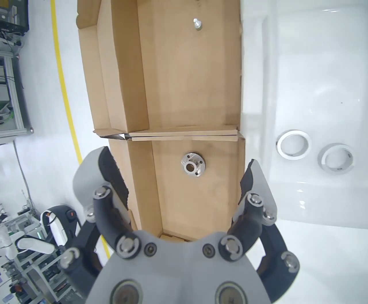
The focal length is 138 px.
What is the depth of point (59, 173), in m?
2.028
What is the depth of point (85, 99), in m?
1.415
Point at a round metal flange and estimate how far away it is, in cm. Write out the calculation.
Location: (193, 164)
Edges: (189, 152), (198, 177)
Apparent size = sqrt((198 - 189)^2 + (177 - 152)^2) = 27 px
Real size ≈ 5.7 cm
Depth = focal length * real size / apparent size = 138 * 5.7 / 27 = 29.1 cm
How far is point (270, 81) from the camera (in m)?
0.218
